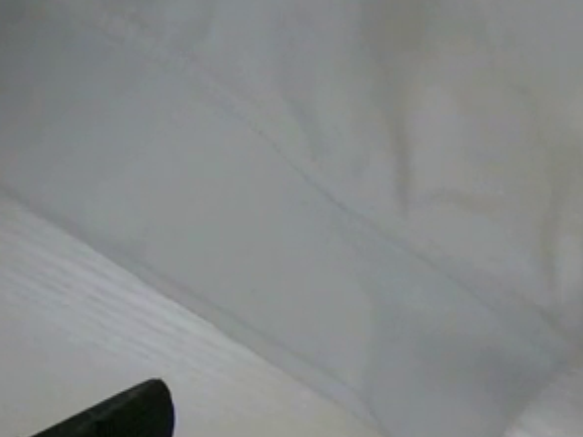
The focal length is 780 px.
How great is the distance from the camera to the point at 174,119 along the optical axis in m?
0.296

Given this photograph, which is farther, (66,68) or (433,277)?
(66,68)

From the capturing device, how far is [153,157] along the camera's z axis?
0.300 metres

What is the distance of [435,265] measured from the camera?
10.91 inches

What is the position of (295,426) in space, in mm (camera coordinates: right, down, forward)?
(1, 81, 299)

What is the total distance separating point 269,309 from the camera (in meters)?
0.296

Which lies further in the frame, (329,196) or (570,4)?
(329,196)

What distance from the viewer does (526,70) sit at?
26.1cm

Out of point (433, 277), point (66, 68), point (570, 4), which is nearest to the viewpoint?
point (570, 4)

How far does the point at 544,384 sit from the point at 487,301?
0.124 ft

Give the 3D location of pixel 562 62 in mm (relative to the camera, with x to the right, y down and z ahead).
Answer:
(91, -53, 258)

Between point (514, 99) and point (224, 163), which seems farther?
point (224, 163)

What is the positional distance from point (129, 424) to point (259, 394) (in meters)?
0.174

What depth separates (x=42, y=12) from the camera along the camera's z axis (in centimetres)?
30.4

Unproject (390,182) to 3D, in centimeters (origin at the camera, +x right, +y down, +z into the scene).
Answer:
(3.5, -1.3, 27.8)

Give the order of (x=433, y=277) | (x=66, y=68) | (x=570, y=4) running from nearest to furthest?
(x=570, y=4), (x=433, y=277), (x=66, y=68)

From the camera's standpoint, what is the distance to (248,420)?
11.98 inches

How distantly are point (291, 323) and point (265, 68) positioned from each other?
9.3 centimetres

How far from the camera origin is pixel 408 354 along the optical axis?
11.17 inches

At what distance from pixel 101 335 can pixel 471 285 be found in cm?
14.5

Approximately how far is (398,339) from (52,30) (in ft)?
0.548

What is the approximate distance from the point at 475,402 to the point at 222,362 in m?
0.098

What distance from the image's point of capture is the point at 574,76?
0.843ft
